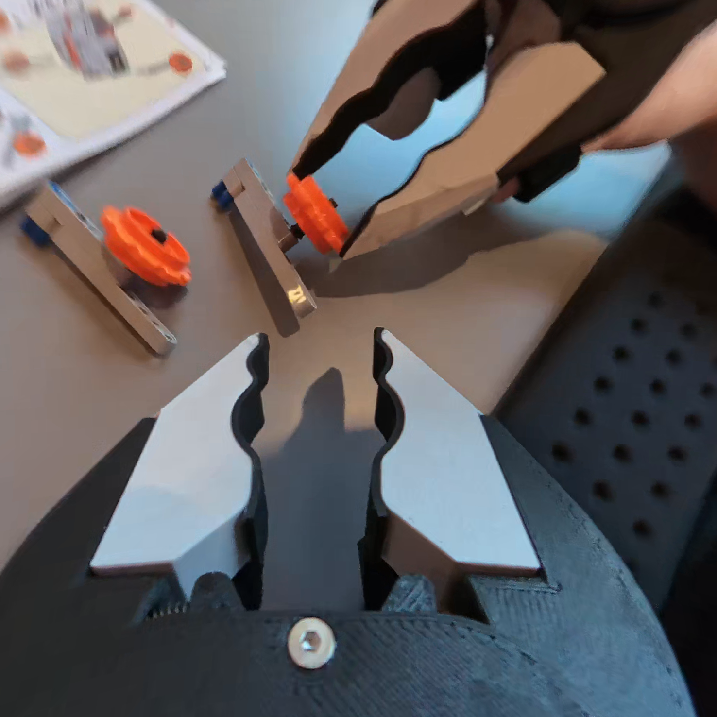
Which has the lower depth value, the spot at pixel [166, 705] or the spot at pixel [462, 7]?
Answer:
The spot at pixel [166, 705]
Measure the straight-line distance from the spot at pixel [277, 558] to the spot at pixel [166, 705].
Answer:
12.0 cm
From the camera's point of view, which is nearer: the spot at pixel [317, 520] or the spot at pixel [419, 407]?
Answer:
The spot at pixel [419, 407]
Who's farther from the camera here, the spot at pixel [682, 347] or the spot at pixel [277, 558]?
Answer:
The spot at pixel [682, 347]
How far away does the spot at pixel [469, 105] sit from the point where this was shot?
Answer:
26.2 cm
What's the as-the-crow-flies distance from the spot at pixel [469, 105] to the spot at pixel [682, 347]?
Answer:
18.7 cm
